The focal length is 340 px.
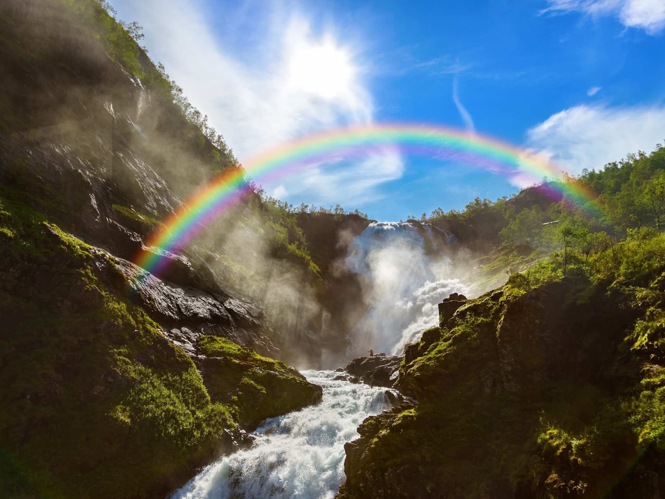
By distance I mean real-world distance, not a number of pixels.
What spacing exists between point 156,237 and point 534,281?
28197mm

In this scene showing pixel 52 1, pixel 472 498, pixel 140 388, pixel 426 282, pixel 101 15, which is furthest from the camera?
pixel 426 282

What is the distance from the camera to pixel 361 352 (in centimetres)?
5226

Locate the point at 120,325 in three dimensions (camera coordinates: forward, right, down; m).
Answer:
(16.46, -10.55, 3.77)

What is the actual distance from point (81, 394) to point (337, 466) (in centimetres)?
1082

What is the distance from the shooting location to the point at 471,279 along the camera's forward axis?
206 ft

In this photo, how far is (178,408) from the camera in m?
15.7

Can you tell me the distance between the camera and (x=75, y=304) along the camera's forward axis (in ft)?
51.5

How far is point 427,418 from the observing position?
12.3 meters

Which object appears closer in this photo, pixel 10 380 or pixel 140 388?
pixel 10 380

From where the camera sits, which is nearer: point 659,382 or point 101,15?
point 659,382

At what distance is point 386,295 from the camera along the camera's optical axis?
63757 mm

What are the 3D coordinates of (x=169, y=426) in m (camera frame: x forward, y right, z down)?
(14.74, -7.24, 7.86)

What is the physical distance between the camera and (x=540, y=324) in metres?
13.0

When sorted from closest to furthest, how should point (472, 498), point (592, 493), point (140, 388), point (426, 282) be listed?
point (592, 493) → point (472, 498) → point (140, 388) → point (426, 282)

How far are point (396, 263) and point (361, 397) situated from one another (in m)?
53.7

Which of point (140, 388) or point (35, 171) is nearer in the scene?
point (140, 388)

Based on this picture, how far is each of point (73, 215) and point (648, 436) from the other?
93.1ft

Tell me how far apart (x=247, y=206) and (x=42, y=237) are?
146 feet

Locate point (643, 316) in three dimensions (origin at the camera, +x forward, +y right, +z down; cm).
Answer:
(1097, 985, 213)

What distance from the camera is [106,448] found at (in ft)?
41.2

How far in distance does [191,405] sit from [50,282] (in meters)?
8.89

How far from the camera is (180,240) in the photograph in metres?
32.9
